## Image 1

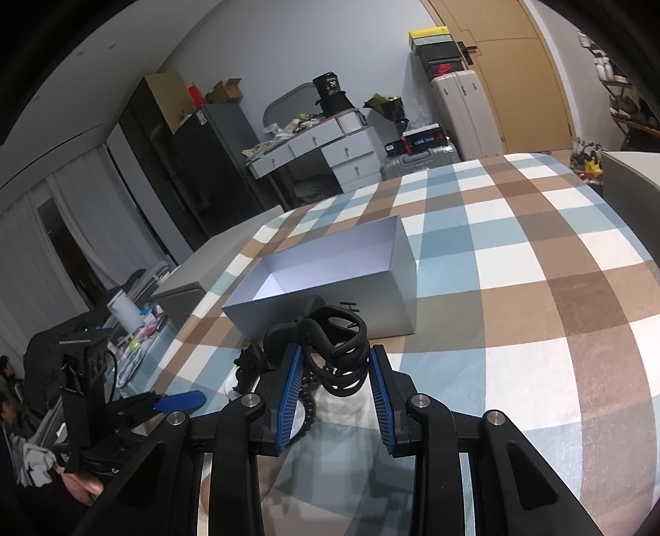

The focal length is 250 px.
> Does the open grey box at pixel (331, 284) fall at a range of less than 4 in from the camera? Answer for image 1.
No
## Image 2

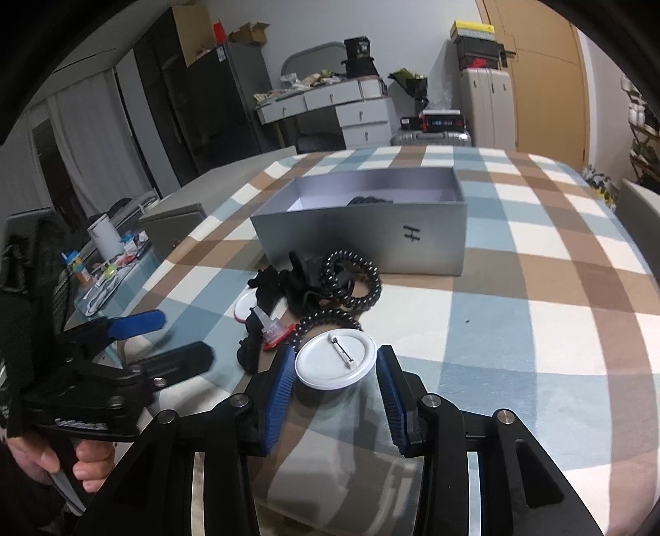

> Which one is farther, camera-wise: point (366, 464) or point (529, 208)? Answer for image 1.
point (529, 208)
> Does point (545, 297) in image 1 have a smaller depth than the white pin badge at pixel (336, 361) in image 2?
No
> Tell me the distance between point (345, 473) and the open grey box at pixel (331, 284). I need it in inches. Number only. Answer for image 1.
5.2
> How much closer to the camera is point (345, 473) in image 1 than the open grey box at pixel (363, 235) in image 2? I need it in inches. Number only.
2.6
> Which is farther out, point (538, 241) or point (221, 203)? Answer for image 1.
point (221, 203)
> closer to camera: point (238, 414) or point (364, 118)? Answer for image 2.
point (238, 414)
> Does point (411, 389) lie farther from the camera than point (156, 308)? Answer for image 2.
No
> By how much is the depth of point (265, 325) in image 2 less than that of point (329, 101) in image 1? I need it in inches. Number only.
47.5
